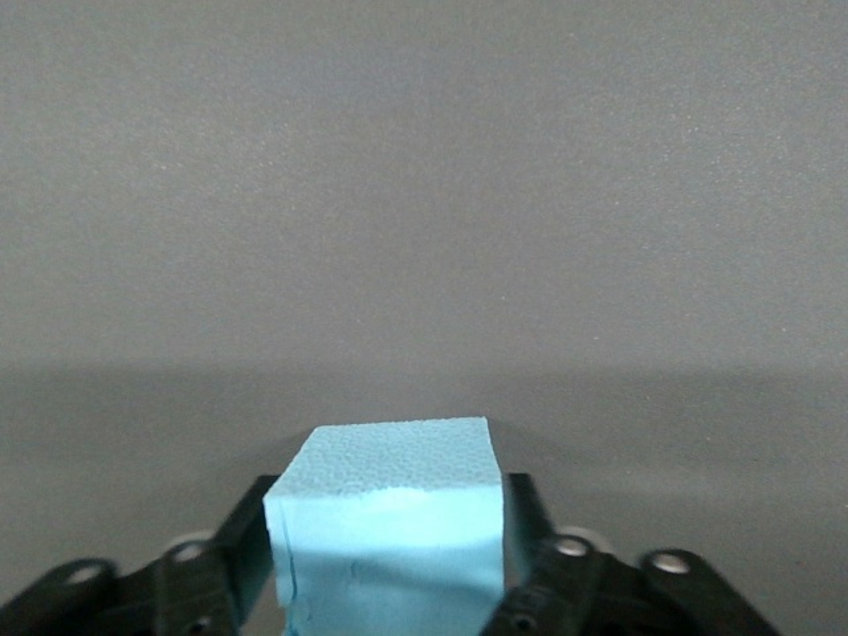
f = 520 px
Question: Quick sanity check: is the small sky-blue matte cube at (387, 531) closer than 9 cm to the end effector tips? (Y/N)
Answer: Y

